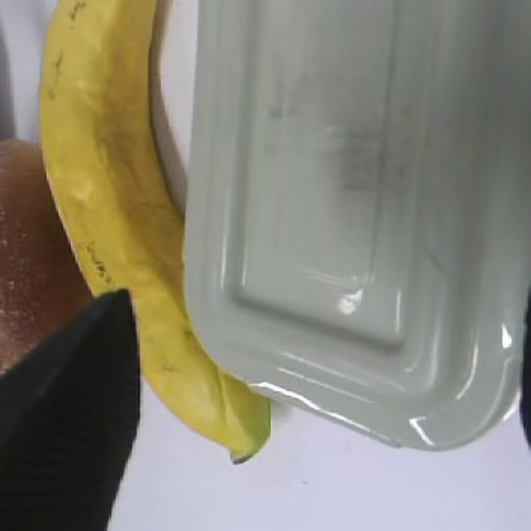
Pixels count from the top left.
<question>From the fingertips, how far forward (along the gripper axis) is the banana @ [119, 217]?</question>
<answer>13.2 centimetres</answer>
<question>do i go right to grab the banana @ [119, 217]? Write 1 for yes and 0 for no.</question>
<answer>0</answer>
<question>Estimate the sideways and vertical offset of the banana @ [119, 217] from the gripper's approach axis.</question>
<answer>7.1 centimetres left; 4.4 centimetres down</answer>
